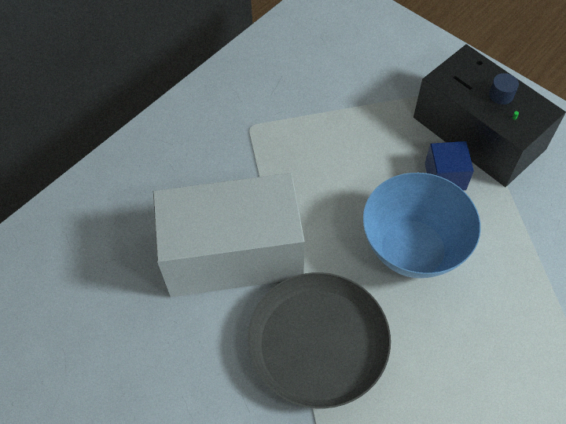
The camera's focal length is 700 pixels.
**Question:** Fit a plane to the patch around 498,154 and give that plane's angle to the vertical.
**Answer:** 0 degrees

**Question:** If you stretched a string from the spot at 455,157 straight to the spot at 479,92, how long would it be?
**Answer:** 7 centimetres

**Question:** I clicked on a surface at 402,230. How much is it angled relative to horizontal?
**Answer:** 0 degrees

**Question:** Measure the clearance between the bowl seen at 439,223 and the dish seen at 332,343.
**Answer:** 3 centimetres

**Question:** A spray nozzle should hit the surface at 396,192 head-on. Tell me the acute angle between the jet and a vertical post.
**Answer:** 69 degrees

